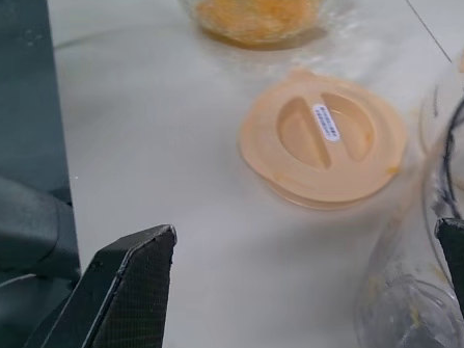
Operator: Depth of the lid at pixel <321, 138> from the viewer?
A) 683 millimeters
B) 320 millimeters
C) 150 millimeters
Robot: B
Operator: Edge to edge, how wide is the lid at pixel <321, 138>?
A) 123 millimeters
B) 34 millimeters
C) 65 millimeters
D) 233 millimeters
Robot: A
